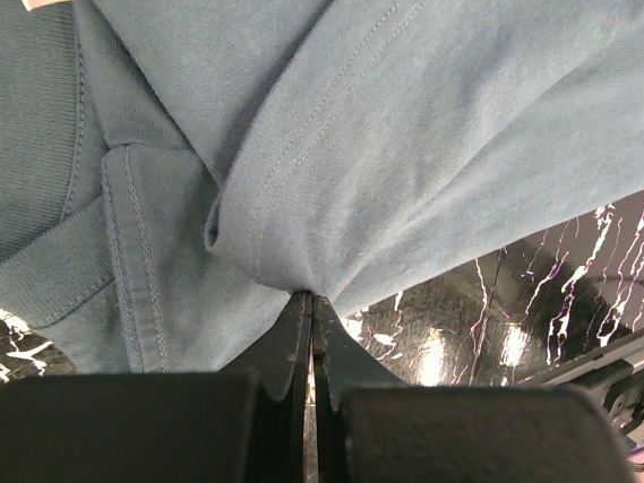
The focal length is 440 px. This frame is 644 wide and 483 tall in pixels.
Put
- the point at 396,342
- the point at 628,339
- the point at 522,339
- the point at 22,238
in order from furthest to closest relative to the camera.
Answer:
1. the point at 628,339
2. the point at 522,339
3. the point at 396,342
4. the point at 22,238

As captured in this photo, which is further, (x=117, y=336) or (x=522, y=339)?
(x=522, y=339)

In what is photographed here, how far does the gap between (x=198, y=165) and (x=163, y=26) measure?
0.126 ft

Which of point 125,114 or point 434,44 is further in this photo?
point 434,44

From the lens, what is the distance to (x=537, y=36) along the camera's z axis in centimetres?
15.8

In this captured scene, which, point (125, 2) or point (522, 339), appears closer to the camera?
point (125, 2)

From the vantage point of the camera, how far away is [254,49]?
12.6 centimetres

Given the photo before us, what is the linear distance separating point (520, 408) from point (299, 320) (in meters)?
0.086

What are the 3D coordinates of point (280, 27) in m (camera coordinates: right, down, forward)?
(-0.012, -0.061, 0.127)

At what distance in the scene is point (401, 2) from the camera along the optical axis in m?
0.136

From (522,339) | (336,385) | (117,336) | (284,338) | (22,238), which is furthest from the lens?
(522,339)

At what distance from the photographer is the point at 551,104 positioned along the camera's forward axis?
0.193 meters

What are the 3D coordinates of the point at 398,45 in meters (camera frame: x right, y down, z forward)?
(0.025, -0.062, 0.142)

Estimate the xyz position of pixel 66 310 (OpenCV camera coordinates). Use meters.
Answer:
(-0.075, 0.020, 0.127)

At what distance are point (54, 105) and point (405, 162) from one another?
0.109 meters

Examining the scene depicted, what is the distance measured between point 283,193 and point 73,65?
6.6cm

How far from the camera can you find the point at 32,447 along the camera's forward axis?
0.031 m

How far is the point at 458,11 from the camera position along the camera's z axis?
147 mm

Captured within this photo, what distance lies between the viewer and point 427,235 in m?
0.188

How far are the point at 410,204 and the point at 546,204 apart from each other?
92 millimetres

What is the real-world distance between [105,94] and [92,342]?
0.249ft

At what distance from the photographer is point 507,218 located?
0.677ft

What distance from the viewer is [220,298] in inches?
6.11
